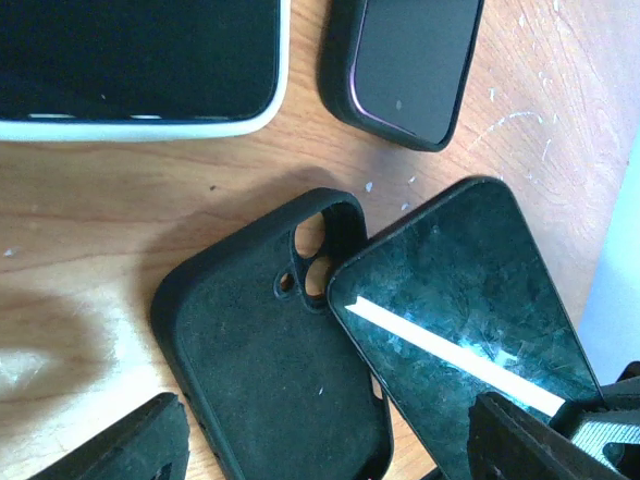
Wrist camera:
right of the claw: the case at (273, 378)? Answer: No.
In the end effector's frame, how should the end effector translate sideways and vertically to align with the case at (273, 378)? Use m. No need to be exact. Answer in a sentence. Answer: In the gripper frame, pointing the fingers straight at the case at (273, 378) calls for a shift of 0.02 m to the left and 0.02 m down.
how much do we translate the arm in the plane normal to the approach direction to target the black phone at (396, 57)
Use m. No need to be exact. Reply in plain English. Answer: 0.02 m to the right and 0.07 m up, then it's aligned.
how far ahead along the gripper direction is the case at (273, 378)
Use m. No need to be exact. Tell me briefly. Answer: Approx. 0.04 m.
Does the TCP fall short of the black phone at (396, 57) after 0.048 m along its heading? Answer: Yes.
